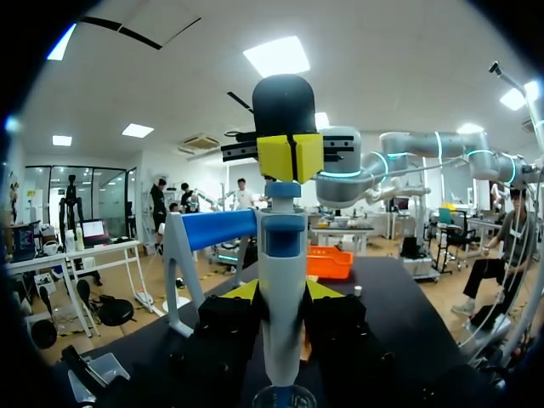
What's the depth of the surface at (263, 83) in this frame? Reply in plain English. Roughly 0.15m from the viewpoint.
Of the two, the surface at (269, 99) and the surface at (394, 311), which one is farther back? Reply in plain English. Farther: the surface at (394, 311)
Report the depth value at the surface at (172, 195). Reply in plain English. About 4.50m.
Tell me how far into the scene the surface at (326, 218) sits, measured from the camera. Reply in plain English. Close to 2.74m.
